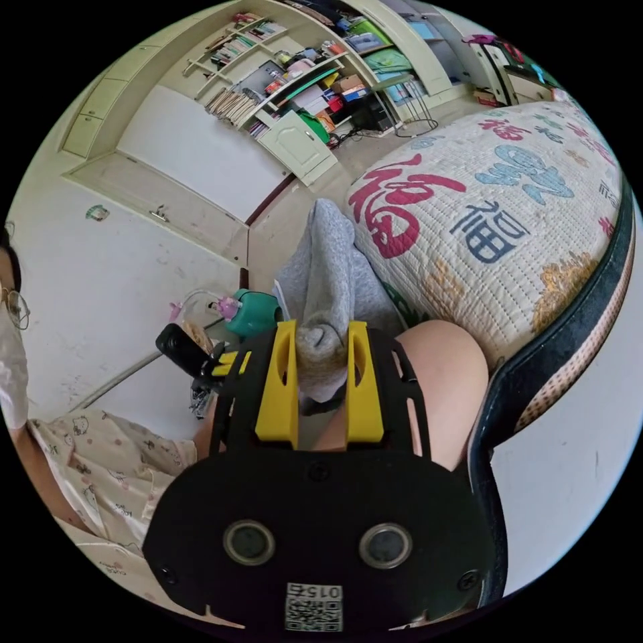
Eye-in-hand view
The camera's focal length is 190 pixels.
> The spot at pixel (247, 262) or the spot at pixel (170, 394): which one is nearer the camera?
The spot at pixel (170, 394).
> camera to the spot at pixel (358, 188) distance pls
0.279 metres.
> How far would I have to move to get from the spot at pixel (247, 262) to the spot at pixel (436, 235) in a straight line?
2.056 metres.
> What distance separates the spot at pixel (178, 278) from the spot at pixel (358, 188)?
1.423 metres.
